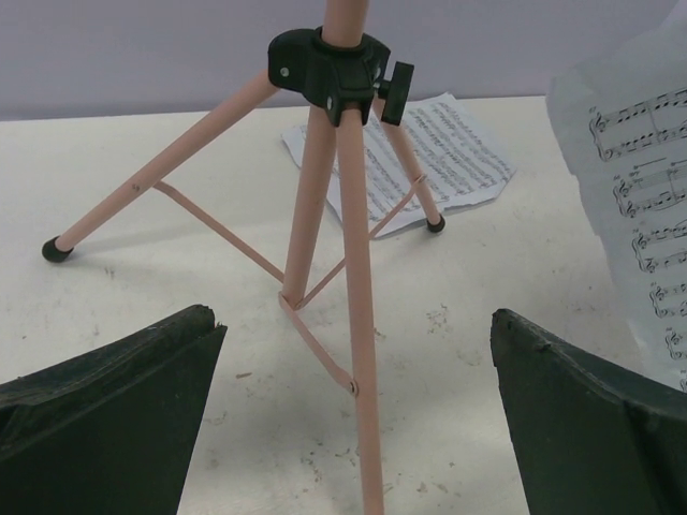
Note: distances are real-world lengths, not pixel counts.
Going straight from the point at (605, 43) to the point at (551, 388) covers 84 centimetres.
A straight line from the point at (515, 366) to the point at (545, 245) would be 48 centimetres long.
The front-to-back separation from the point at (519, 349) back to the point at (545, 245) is 43 centimetres.
